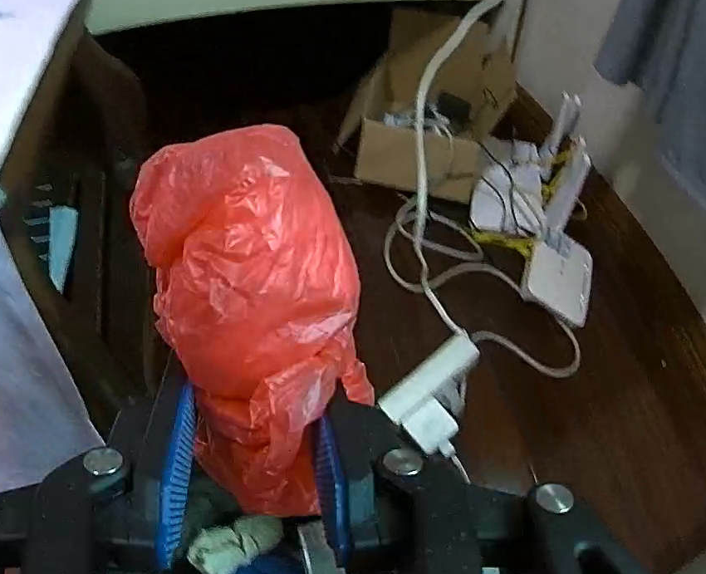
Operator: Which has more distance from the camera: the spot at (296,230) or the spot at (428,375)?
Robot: the spot at (428,375)
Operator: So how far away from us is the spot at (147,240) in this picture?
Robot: ~97 millimetres
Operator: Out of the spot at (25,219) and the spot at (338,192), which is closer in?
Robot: the spot at (25,219)
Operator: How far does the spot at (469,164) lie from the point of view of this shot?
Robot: ~794 millimetres
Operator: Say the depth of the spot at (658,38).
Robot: ~463 millimetres
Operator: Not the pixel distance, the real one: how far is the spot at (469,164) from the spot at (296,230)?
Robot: ~751 millimetres
